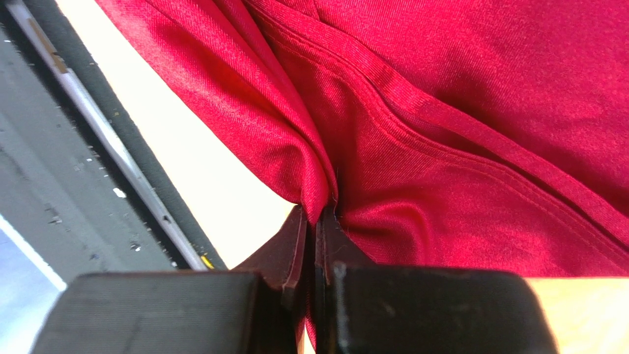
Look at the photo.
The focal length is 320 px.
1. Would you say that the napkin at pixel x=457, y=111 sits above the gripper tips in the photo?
Yes
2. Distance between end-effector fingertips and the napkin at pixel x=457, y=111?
Around 76 mm
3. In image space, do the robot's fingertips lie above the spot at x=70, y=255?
Yes
